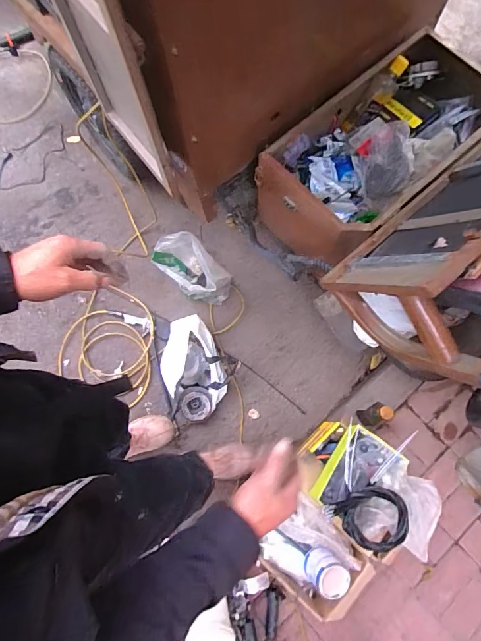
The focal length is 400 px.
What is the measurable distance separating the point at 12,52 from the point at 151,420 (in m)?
1.605

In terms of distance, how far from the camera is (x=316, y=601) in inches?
42.29

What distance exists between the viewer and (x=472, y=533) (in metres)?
1.242

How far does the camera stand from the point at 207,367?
1.398 m

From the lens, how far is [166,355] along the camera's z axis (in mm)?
1444

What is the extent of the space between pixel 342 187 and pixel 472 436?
90.9cm

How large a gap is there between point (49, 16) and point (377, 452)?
4.846 feet

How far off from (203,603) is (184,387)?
99.0cm

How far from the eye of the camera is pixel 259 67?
3.147 ft

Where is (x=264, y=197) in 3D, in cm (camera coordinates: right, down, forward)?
(6.3, -32.3, 105.6)

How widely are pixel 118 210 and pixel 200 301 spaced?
19.92 inches

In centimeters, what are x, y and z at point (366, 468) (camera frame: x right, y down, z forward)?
(32.9, 38.9, 104.3)

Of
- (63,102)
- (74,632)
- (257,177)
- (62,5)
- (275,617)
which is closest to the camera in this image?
(74,632)

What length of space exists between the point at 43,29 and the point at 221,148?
65.5cm

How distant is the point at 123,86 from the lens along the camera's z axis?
917mm

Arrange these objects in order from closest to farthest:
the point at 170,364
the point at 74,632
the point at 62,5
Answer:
the point at 74,632 < the point at 62,5 < the point at 170,364

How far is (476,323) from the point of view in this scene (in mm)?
1135

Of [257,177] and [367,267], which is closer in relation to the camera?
[367,267]

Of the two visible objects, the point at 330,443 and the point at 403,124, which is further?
the point at 330,443

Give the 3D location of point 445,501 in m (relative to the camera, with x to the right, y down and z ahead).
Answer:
(0.639, 0.563, 1.238)

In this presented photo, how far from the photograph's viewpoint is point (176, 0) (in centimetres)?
83.5

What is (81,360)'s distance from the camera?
1446mm

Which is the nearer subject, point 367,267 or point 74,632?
point 74,632
